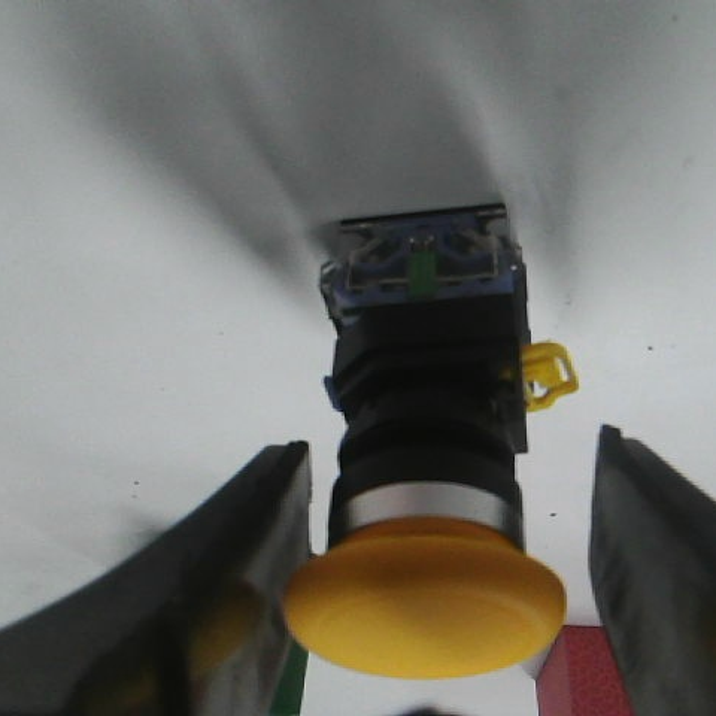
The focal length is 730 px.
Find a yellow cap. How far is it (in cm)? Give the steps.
Position in the image: (422, 597)
Endpoints: (285, 598), (564, 598)
Apparent size = 564 - 285 = 279 px
Physical size ~ 3.5 cm
Distance from the camera = focal length * physical size / apparent size = 730 * 3.5 / 279 = 9.2 cm
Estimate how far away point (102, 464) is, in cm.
20.3
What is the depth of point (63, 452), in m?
0.20
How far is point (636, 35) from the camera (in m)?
0.11
